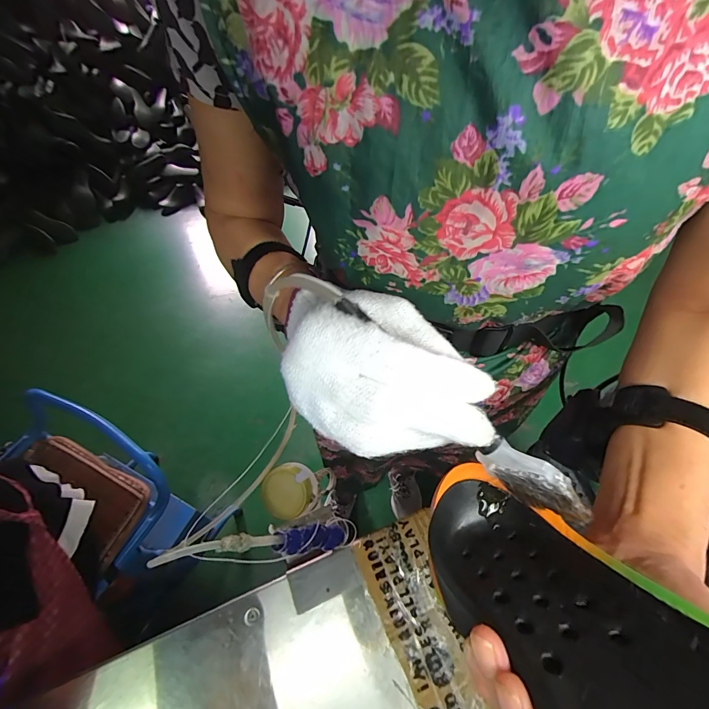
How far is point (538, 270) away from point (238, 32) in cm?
18.4

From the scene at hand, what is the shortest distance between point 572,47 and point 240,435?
1.35 m

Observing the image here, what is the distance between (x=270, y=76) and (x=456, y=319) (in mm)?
170

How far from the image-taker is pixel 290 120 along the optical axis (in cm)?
17.1

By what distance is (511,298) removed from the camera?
0.22 m

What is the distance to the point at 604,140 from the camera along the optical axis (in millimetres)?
141

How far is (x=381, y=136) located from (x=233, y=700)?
54.5cm

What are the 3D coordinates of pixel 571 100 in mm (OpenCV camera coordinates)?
(81, -95, 134)

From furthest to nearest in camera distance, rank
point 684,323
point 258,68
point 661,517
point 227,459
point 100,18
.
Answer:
1. point 100,18
2. point 227,459
3. point 684,323
4. point 661,517
5. point 258,68

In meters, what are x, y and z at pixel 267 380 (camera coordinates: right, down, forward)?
(-0.369, 0.113, 1.527)

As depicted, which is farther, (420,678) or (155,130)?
(155,130)

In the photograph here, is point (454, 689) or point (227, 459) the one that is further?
point (227, 459)

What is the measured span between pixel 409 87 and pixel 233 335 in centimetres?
156.9

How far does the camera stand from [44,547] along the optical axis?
515mm

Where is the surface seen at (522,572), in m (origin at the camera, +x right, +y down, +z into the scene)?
(0.087, 0.113, 0.187)

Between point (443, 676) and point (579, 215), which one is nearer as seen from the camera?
point (579, 215)

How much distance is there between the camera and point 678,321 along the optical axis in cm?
27.1

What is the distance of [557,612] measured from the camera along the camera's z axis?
0.525ft

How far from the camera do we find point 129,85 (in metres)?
1.79

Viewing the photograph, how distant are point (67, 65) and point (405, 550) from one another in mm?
2364

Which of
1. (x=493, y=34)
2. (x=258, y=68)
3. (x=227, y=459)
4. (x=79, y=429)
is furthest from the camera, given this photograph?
(x=227, y=459)

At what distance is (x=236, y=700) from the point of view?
0.39 metres

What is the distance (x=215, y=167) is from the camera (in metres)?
0.30
